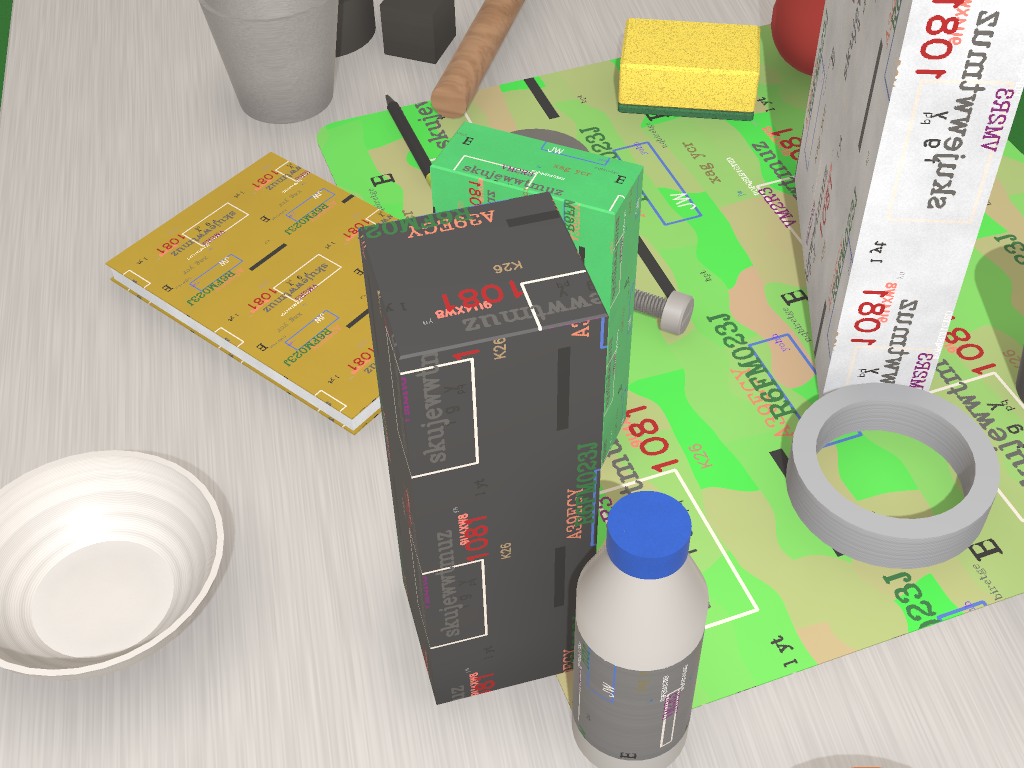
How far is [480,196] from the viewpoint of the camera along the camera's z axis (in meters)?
0.58

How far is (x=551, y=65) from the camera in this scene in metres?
0.93

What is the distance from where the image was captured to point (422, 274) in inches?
17.95

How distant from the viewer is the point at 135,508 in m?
0.65

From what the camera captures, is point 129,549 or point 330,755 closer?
point 330,755

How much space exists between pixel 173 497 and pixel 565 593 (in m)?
0.21

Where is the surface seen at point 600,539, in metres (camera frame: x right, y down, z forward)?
(0.043, 0.075, 0.649)

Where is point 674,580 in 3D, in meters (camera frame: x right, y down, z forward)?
(0.059, 0.071, 0.483)

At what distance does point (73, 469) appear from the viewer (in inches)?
25.31

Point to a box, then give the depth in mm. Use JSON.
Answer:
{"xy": [489, 432], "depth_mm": 467}

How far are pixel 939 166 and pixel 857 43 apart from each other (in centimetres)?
9.1

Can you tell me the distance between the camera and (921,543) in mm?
620

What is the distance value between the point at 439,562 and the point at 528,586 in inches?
1.83

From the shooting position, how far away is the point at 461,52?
0.90 m

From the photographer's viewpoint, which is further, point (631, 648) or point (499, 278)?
point (631, 648)

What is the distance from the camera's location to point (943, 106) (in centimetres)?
56.5

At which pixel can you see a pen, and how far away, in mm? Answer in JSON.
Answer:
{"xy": [409, 137], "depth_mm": 860}

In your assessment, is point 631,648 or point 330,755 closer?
point 631,648

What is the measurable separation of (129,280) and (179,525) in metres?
0.19
